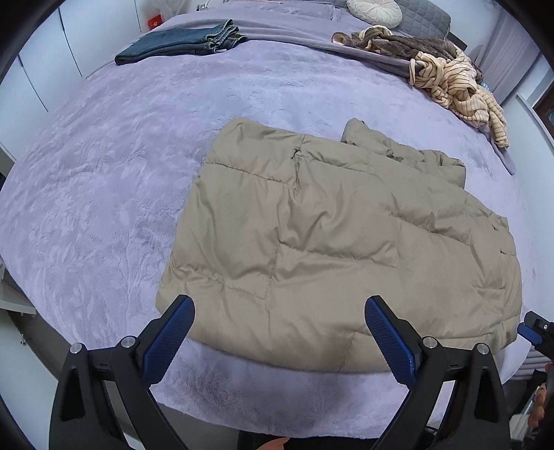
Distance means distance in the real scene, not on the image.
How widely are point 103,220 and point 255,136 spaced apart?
238mm

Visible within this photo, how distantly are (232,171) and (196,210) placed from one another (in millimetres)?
56

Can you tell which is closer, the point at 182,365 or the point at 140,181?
the point at 182,365

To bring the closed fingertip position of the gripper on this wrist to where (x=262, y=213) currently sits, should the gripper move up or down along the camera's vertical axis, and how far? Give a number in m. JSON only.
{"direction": "up", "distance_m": 0.055}

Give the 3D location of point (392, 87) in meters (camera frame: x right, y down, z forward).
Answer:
(0.341, -0.442, 0.455)

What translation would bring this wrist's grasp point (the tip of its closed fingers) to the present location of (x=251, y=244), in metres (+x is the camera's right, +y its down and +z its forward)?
(-0.025, -0.027, 0.064)

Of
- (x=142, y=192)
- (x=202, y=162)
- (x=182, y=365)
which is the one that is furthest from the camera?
(x=202, y=162)

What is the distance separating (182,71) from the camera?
0.352m

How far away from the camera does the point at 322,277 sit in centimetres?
18.5

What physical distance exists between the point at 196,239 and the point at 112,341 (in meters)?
0.163

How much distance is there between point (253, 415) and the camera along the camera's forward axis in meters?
0.159

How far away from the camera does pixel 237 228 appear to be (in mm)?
196

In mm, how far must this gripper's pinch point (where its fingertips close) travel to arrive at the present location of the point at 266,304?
54

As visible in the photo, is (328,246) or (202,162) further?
(202,162)

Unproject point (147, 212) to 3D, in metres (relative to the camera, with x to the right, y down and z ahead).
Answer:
(-0.171, -0.030, 0.238)

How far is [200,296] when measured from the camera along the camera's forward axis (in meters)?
0.178

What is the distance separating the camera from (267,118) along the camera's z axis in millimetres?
325

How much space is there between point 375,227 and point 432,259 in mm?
78

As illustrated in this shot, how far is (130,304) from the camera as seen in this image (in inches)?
7.41

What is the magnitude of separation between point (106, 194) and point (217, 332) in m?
0.265

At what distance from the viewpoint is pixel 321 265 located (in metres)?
0.189

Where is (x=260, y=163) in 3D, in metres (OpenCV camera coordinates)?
(-0.019, -0.078, 0.221)

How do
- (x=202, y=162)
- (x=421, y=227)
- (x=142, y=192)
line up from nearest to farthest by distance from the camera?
1. (x=421, y=227)
2. (x=142, y=192)
3. (x=202, y=162)

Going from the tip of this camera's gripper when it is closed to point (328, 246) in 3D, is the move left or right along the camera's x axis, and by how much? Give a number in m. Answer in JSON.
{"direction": "right", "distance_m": 0.046}

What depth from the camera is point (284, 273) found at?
0.190 metres

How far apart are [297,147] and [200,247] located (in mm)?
161
